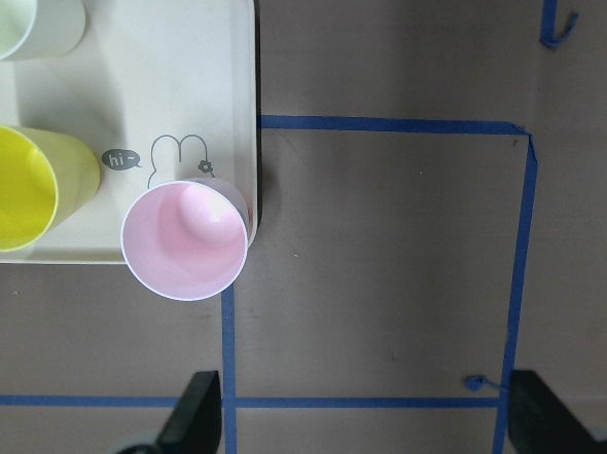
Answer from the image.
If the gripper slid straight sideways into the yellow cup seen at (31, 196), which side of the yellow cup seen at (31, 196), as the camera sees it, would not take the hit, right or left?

Left.

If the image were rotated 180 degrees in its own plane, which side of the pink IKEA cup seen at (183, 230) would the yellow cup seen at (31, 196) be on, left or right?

Right.

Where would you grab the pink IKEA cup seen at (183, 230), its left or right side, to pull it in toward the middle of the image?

Right.

